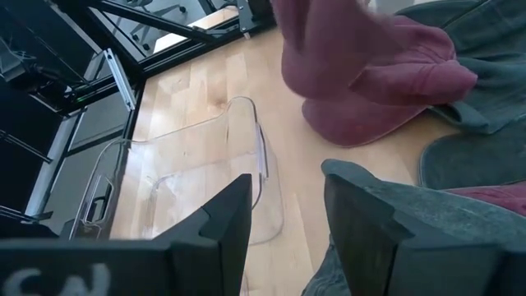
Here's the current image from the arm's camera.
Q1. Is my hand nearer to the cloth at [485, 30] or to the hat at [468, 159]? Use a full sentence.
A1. Of the two candidates, the cloth at [485, 30] and the hat at [468, 159], the one nearest the TCP is the hat.

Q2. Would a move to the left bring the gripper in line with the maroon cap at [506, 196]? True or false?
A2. false

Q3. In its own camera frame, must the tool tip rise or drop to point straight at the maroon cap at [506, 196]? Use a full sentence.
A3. Going by the hand-eye camera, the hand must shift toward the maroon cap at [506, 196] down.

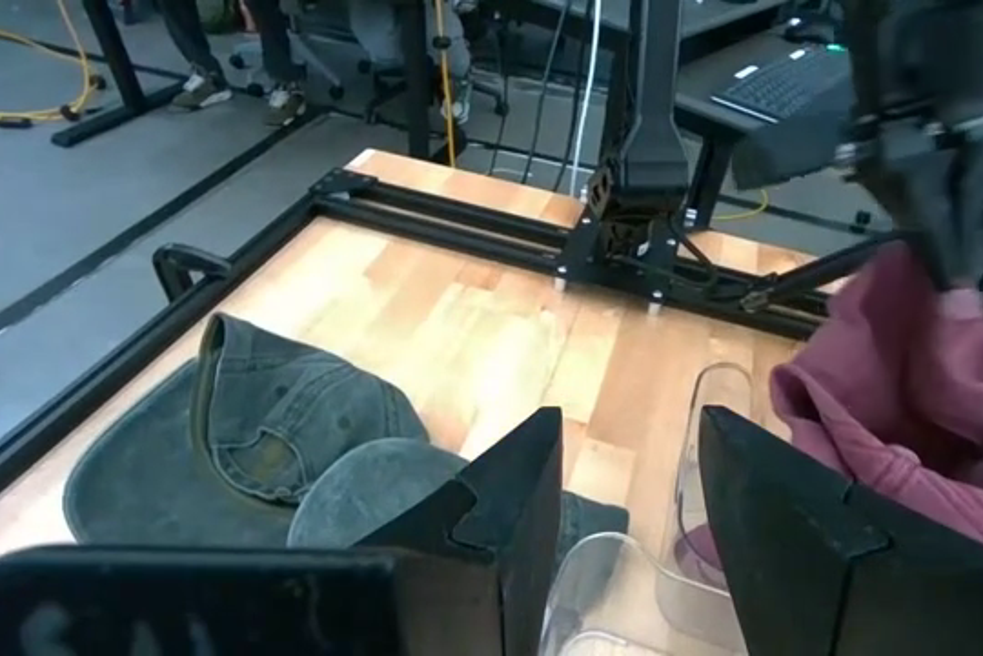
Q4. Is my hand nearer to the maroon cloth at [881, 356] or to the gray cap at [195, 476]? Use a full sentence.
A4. Of the two candidates, the maroon cloth and the gray cap at [195, 476], the one nearest the TCP is the maroon cloth.

